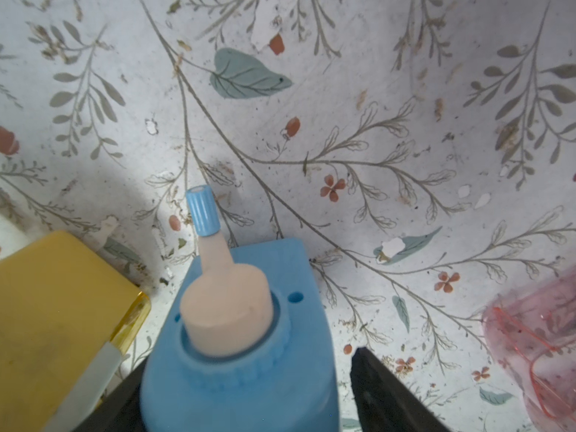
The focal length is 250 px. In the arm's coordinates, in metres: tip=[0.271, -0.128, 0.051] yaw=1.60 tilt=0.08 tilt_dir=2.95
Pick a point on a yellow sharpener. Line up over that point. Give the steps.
Yellow sharpener: at (32, 326)
Spot straight below the gripper: (265, 282)
Gap right in the image ≈ -0.084 m
Gap up in the image ≈ 0.017 m (as if seen from straight overhead; perspective puts the point's pixel below the landing spot)
Image right, in the arm's axes = (cos(yaw), sin(yaw)) = (cos(1.60), sin(1.60)) = (-0.029, 1.000)
Image up, in the arm's axes = (-sin(yaw), cos(yaw)) = (-1.000, -0.029)
Move = gap right × image right + gap up × image up = -0.084 × (-0.029, 1.000) + 0.017 × (-1.000, -0.029) = (-0.015, -0.084) m
Target = tip + move = (0.271, -0.128) + (-0.015, -0.084) = (0.256, -0.212) m
Length of the move = √((-0.015)² + (-0.084)²) = 0.085 m
Lined up before the move (within 0.02 m)? 0.085 ≥ 0.02, so no
